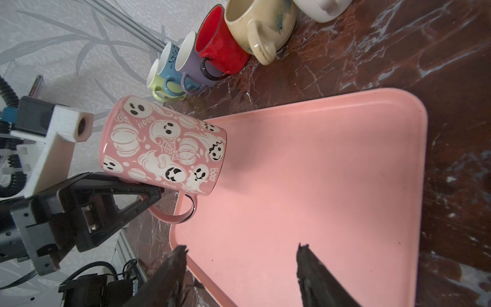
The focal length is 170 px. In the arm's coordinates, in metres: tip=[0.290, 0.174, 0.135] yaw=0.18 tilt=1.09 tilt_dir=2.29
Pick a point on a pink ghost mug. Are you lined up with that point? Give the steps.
Pink ghost mug: pixel (161, 149)
Going straight down, the gripper lands at: (325, 244)
Gap right in the picture ~ -0.088 m
Gap up in the picture ~ 0.080 m
Picture right, in the arm's axes = (cos(yaw), sin(yaw)) = (cos(0.18), sin(0.18)) = (0.984, 0.179)
Picture up, in the arm's axes = (-sin(yaw), cos(yaw)) = (-0.179, 0.984)
Move = gap right * picture right + gap up * picture up = -0.088 * (0.984, 0.179) + 0.080 * (-0.179, 0.984) = (-0.101, 0.063) m
New position = tip + move = (0.290, 0.174) + (-0.101, 0.063) = (0.189, 0.237) m
Length of the move = sqrt((-0.101)**2 + 0.063**2) = 0.119 m
Lined up (within 0.02 m)? 0.119 >= 0.02, so no
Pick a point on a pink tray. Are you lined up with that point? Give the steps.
Pink tray: pixel (345, 173)
Going straight down, the gripper lands at: (325, 244)
Gap right in the picture ~ 0.032 m
Gap up in the picture ~ 0.063 m
Picture right, in the arm's axes = (cos(yaw), sin(yaw)) = (cos(0.18), sin(0.18)) = (0.984, 0.179)
Picture up, in the arm's axes = (-sin(yaw), cos(yaw)) = (-0.179, 0.984)
Move = gap right * picture right + gap up * picture up = 0.032 * (0.984, 0.179) + 0.063 * (-0.179, 0.984) = (0.020, 0.068) m
New position = tip + move = (0.290, 0.174) + (0.020, 0.068) = (0.310, 0.242) m
Length of the move = sqrt(0.020**2 + 0.068**2) = 0.071 m
Lined up (within 0.02 m)? 0.071 >= 0.02, so no
